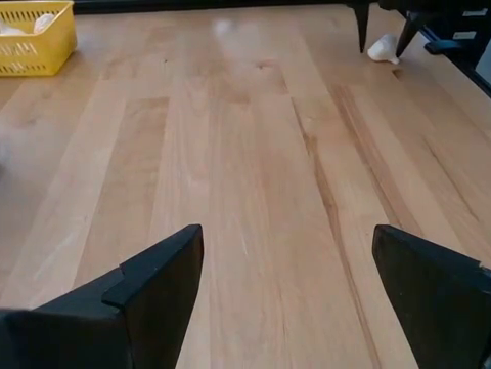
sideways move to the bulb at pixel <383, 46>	6.0 in right
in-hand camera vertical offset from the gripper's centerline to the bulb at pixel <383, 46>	3.2 in up
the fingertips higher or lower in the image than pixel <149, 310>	higher
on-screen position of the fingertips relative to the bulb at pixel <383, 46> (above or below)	below
